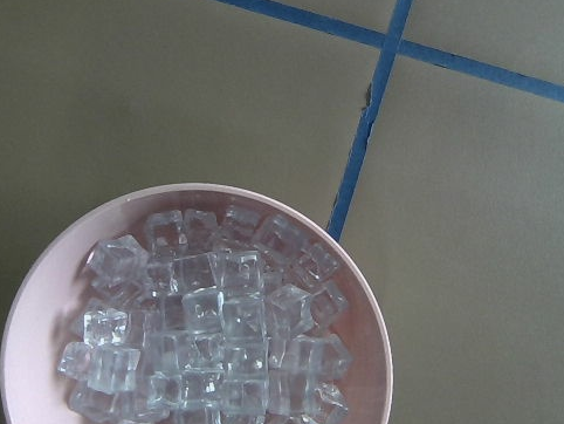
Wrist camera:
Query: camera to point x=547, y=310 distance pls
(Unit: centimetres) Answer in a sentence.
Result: The depth is 37.0 centimeters.
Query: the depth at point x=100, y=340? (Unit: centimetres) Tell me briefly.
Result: Estimated at 31.8 centimeters.
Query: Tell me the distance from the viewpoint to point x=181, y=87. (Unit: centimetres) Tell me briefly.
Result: About 36.7 centimeters.
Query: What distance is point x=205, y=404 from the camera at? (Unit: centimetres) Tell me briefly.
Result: 32.4 centimeters or so.
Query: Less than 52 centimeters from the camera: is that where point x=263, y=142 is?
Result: Yes.
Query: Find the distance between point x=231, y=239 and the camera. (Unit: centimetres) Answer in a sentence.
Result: It's roughly 32.2 centimeters from the lens.
